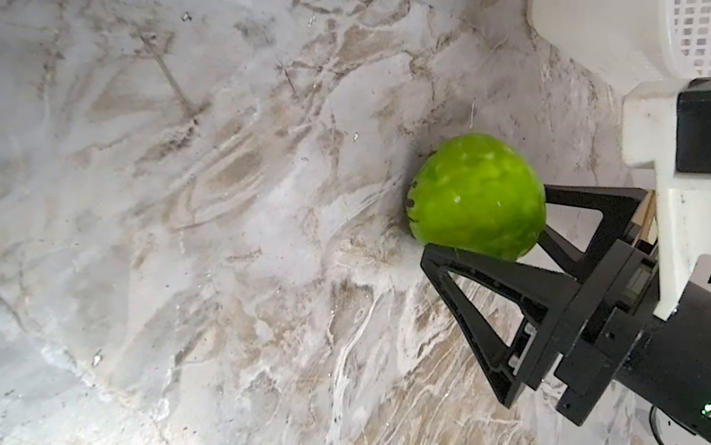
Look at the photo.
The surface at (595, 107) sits 48.6 centimeters from the camera.
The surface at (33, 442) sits 18.2 centimeters from the camera.
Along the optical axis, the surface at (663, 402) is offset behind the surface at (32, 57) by 6.3 centimeters.
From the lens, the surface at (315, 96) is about 25.1 centimeters away.
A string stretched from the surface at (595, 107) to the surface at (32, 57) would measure 46.0 centimeters.
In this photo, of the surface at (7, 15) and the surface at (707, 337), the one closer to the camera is the surface at (7, 15).
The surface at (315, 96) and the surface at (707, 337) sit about 20.0 centimeters from each other.
